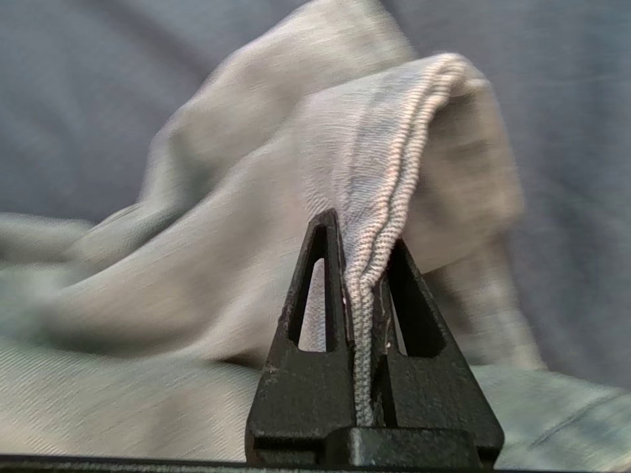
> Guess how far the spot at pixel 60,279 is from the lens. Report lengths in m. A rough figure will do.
0.19 meters
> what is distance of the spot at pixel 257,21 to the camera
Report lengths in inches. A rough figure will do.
9 inches
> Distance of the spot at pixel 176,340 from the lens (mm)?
176 millimeters
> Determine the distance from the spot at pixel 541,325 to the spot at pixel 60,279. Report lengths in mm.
215 millimeters
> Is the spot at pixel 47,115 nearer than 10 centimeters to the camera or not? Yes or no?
no
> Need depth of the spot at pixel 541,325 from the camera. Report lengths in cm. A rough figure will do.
19 centimeters
